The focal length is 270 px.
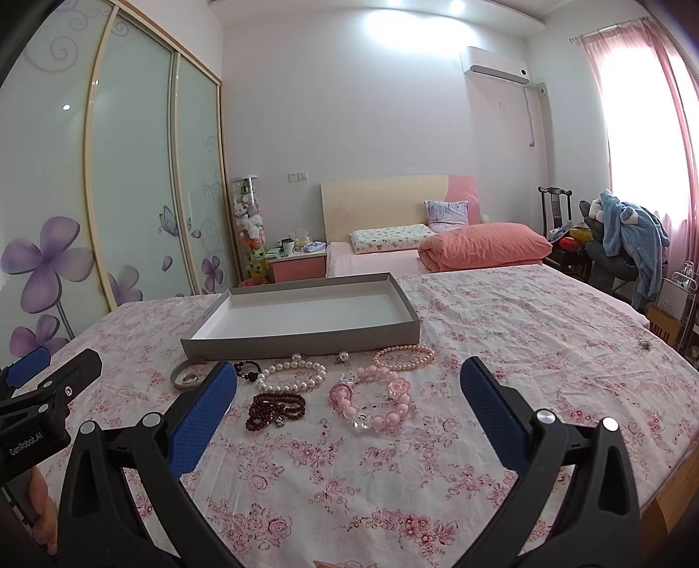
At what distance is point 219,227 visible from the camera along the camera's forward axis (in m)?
2.10

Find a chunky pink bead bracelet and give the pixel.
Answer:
(371, 400)

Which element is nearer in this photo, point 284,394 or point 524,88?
point 284,394

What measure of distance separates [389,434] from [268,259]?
2086 millimetres

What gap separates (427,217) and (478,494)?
7.919 feet

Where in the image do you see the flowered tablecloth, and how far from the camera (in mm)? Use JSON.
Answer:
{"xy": [546, 350], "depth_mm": 269}

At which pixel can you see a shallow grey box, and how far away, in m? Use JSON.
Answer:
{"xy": [302, 339], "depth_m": 0.320}

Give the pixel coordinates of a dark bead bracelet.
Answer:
(248, 370)

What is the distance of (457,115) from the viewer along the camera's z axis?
2.15 metres

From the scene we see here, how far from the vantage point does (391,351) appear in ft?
1.08

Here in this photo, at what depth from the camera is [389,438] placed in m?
0.20

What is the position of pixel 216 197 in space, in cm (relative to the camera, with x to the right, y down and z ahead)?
(-114.8, -74.5, 204.0)

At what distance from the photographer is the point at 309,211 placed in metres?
2.40

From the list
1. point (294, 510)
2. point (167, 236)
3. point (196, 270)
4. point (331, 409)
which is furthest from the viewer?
point (196, 270)

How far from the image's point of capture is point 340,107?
2098mm

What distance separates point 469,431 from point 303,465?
14.2 cm

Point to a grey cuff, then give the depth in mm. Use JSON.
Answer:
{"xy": [180, 376], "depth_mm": 294}

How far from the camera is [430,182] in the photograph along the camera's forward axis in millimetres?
2305

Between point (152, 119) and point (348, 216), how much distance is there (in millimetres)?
1795

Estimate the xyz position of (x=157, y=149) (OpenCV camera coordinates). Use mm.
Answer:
(-1172, -822, 1183)

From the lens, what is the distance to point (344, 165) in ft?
7.50

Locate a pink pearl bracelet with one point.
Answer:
(404, 356)

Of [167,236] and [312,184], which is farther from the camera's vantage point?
[312,184]
